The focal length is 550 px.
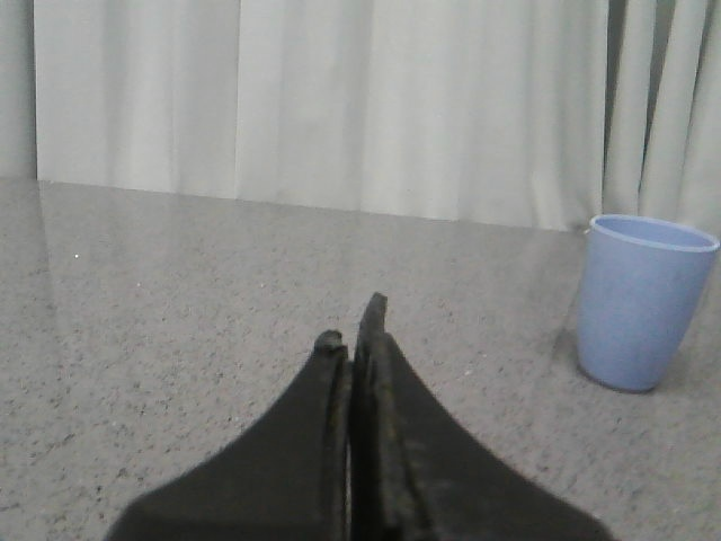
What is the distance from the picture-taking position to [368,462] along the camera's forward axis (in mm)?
86

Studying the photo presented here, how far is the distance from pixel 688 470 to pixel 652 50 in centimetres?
59.6

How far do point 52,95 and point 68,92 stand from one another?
2.3 cm

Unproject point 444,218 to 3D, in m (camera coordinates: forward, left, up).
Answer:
(0.802, -0.121, 0.040)

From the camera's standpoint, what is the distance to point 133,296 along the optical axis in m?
0.459

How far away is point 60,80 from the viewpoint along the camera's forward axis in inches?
29.91

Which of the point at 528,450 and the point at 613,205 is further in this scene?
the point at 613,205

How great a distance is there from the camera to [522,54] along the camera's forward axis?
0.724 metres

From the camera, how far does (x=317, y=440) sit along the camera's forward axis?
0.075m

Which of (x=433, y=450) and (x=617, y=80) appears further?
(x=617, y=80)

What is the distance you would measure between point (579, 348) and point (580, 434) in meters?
0.086

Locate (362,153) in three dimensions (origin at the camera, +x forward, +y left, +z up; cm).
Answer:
(77.9, -0.1, 12.9)

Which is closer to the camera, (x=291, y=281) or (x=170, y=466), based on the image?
(x=170, y=466)

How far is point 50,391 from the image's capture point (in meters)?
0.324

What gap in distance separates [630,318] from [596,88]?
45.9cm

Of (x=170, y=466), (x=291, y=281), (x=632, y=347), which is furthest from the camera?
(x=291, y=281)

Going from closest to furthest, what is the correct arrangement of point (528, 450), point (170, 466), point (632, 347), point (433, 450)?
point (433, 450) < point (170, 466) < point (528, 450) < point (632, 347)

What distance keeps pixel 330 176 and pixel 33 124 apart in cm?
42.3

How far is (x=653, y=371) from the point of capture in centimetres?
37.1

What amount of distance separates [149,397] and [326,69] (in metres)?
0.534

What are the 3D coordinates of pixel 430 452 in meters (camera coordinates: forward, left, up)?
(0.073, -0.009, -0.027)

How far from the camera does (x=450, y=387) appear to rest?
366 mm

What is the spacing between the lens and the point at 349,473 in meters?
0.093
